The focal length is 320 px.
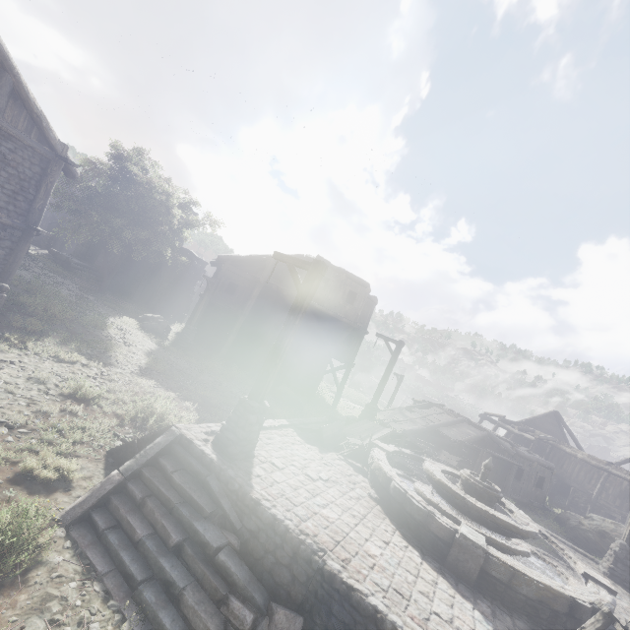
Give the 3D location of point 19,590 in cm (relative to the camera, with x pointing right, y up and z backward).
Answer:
(-390, -363, -416)

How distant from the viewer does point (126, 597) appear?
4656 mm

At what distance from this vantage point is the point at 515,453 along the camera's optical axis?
22109 mm

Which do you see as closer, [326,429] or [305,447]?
[305,447]

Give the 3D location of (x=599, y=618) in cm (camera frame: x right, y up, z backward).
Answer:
(491, -523, -542)

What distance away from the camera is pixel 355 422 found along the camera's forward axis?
1301cm

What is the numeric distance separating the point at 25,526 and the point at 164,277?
90.6 feet

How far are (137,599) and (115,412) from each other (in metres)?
6.13

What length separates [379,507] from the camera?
7859 mm

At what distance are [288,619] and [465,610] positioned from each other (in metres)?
3.19

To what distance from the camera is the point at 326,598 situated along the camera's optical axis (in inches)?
186

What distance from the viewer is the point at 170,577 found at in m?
4.78

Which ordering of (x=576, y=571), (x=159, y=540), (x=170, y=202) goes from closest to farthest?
(x=159, y=540) → (x=576, y=571) → (x=170, y=202)

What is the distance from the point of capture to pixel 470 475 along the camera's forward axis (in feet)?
29.5

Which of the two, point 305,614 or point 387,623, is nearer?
point 387,623

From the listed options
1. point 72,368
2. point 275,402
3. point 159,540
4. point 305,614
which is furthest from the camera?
point 275,402

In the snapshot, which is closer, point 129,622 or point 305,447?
point 129,622

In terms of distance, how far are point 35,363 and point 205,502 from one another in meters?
8.56

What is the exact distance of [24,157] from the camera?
11133mm

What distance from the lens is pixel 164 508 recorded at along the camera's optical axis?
5.73 meters

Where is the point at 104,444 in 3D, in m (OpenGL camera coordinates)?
(-5.26, -3.24, -7.89)

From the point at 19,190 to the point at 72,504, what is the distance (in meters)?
11.7

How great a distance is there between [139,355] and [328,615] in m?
14.1
